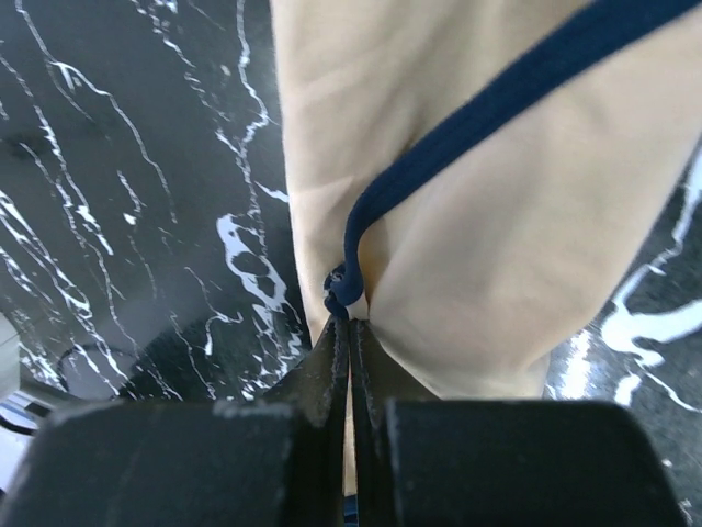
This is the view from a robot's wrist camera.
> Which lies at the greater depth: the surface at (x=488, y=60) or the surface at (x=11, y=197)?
The surface at (x=11, y=197).
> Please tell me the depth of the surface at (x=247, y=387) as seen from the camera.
22.3 cm.
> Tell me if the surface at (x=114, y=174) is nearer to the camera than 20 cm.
Yes.
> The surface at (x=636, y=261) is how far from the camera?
10.1 cm.
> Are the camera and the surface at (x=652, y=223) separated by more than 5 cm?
Yes.
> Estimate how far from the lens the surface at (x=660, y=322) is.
10.6 cm.
